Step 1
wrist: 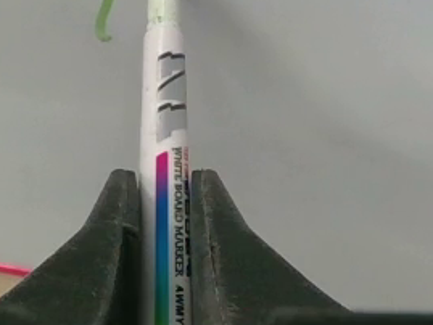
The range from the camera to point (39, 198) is 27.7 centimetres.
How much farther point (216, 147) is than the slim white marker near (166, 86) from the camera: 10.5 centimetres.
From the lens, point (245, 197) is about 26.4 centimetres away.
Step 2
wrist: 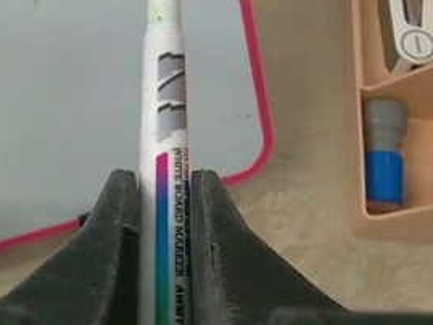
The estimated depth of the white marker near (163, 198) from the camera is 12.3 centimetres.
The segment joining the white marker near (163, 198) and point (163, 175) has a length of 0.5 centimetres.
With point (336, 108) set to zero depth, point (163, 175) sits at -35.0 centimetres.
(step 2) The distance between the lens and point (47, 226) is 41.4 centimetres.
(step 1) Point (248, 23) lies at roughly 21.0 centimetres from the camera.
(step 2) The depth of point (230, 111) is 40.5 centimetres.
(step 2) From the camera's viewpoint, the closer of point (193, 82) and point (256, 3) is point (193, 82).
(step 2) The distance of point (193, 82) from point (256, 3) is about 14.1 centimetres.
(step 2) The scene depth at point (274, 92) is 48.1 centimetres.
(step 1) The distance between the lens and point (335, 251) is 28.1 centimetres.
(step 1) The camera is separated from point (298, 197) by 26.1 centimetres.
